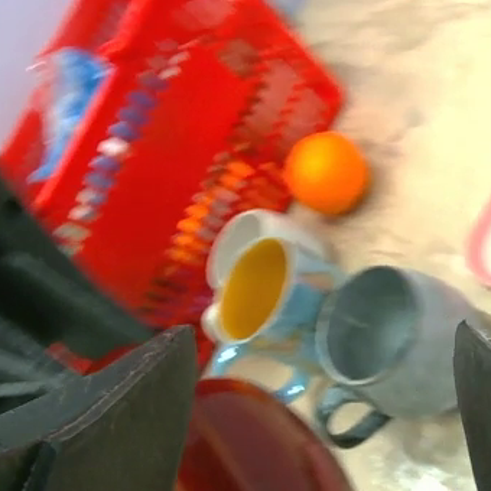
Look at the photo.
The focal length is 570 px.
Name the object, the orange at 327,174 or the mug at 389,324, that is farther from the gripper's fingertips.
Answer:
orange
Horizontal direction for moving the red basket at 211,90 to the orange at 327,174? (left/right)
Answer:
right
When the orange at 327,174 is moved to the red basket at 211,90, is the motion up or down in the image?
Answer:
up
Is it true that advancing the gripper 20 cm would make its fingertips overshoot the red basket at 211,90? Return a boolean.
Answer:
false
